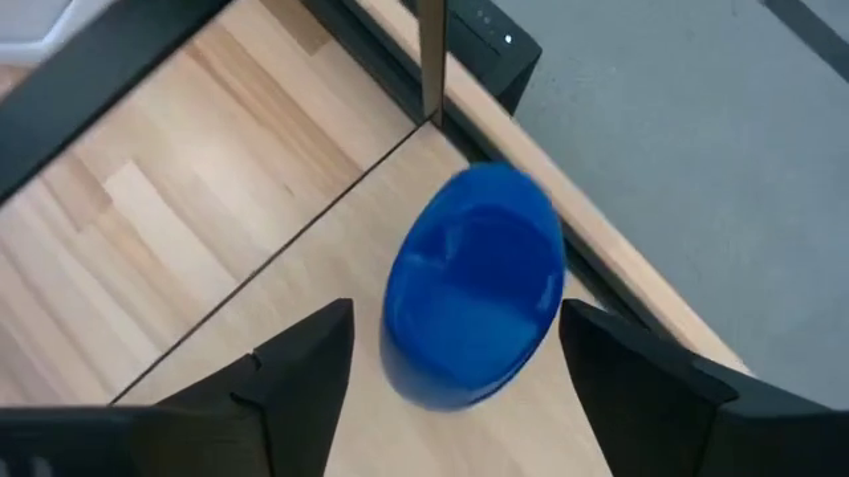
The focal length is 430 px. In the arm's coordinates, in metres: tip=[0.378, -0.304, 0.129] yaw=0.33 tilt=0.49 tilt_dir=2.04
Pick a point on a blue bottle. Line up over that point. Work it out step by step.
Blue bottle: pixel (474, 284)
Going straight down, the gripper lands at: (461, 314)
Error right in the image ≈ 0.003 m
Error up in the image ≈ 0.008 m
Image right, in the arm's axes = (cos(yaw), sin(yaw)) = (cos(0.33), sin(0.33)) = (0.946, 0.324)
Image up, in the arm's axes = (-sin(yaw), cos(yaw)) = (-0.324, 0.946)
Move = error right × image right + error up × image up = 0.003 × (0.946, 0.324) + 0.008 × (-0.324, 0.946) = (0.000, 0.009) m
Target = tip + move = (0.378, -0.304) + (0.000, 0.009) = (0.378, -0.295) m
Length of the move = √(0.000² + 0.009²) = 0.009 m
Lined up before moving (within 0.02 m)? 0.009 < 0.02, so yes
